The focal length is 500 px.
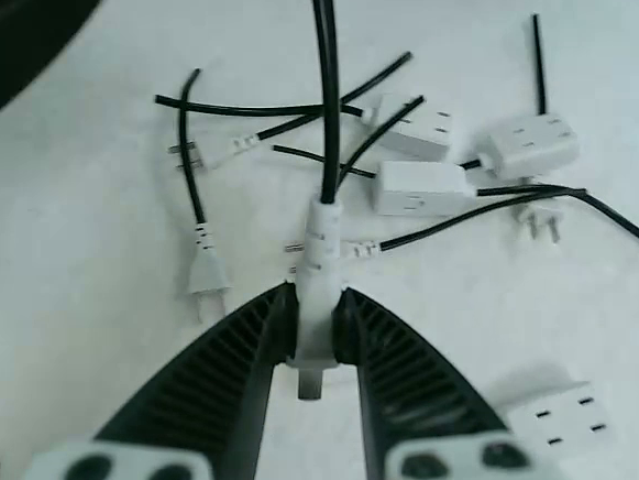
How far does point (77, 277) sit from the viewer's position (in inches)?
10.86

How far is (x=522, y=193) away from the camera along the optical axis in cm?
30.6

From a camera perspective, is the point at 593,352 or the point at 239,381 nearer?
the point at 239,381

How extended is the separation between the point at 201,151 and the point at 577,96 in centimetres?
25.6

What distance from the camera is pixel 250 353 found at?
0.107 m

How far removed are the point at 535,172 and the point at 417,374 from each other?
0.240 meters

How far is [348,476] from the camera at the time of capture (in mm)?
239

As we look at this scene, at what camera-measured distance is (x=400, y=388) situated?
0.096 metres

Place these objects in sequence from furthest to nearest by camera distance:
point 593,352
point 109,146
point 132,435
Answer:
1. point 109,146
2. point 593,352
3. point 132,435

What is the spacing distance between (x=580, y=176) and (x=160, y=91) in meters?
0.280

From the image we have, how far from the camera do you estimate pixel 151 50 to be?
0.356 m

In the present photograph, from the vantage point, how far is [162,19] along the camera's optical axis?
0.368 metres

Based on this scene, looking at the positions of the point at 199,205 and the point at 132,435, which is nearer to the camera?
the point at 132,435

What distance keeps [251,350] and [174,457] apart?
1.32 inches

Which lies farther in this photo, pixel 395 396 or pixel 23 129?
pixel 23 129

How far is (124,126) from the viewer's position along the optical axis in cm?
32.7

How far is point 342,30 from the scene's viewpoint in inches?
14.37

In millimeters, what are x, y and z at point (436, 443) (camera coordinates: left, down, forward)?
(-18, 32, 79)

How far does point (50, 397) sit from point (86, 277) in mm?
63

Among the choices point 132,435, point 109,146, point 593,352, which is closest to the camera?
point 132,435

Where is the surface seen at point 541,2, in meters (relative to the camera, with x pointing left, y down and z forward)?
(-0.170, -0.182, 0.380)

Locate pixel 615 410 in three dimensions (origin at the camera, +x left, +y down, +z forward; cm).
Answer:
(-15.0, 8.6, 25.4)

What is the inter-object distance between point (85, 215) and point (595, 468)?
0.302 metres
